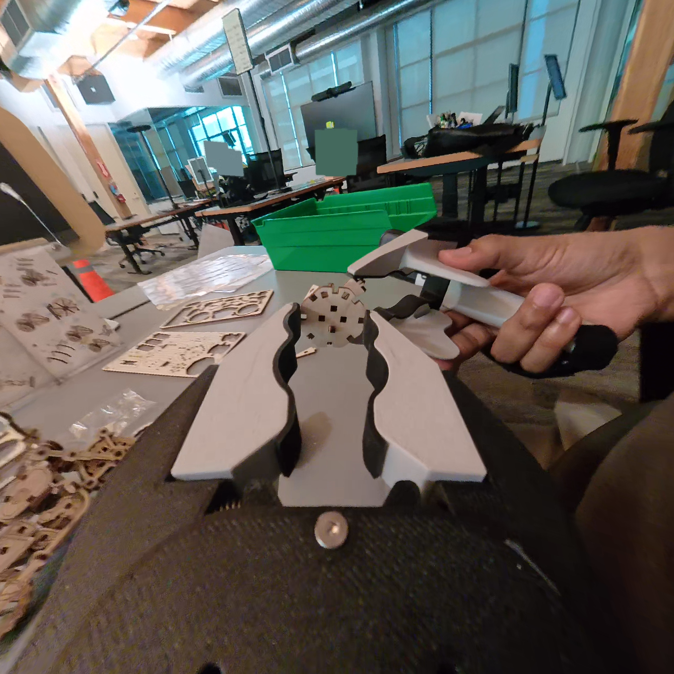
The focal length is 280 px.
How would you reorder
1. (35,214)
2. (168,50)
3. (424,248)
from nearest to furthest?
(424,248), (35,214), (168,50)

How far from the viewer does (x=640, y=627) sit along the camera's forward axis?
98 millimetres

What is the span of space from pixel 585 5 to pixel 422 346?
6.862 meters

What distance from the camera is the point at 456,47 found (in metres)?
4.989

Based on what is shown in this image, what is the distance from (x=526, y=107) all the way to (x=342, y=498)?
6.815 metres

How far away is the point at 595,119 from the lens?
13.264ft

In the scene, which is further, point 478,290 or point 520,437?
point 520,437

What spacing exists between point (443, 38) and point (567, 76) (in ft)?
7.233

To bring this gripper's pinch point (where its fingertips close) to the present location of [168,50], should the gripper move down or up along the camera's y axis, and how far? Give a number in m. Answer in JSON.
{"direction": "up", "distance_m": 5.006}

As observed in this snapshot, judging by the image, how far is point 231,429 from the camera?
73 mm

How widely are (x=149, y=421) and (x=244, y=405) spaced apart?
247mm

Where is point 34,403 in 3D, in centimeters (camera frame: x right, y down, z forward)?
(-35.3, 7.7, 33.0)

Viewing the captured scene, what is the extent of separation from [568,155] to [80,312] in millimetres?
6376

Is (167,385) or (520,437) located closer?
(520,437)

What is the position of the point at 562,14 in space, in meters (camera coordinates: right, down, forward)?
(3.359, -4.802, 4.212)

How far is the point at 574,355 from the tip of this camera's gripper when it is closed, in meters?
0.152

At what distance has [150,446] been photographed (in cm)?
6.8

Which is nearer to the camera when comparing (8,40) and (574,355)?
(574,355)

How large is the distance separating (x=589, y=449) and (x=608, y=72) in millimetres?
6309

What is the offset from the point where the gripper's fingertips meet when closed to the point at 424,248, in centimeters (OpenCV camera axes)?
(5.4, -4.0, 2.1)

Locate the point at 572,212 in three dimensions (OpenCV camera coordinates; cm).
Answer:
(224.2, -118.4, 269.0)

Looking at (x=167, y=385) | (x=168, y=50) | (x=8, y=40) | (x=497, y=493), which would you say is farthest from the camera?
(x=168, y=50)

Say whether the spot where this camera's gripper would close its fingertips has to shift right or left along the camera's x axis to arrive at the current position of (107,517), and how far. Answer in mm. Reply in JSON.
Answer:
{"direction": "left", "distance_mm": 45}

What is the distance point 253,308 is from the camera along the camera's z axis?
0.450m

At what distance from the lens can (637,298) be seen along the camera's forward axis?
0.166m

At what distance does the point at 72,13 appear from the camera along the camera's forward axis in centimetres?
296.5

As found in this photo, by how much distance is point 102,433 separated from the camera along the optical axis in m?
0.216
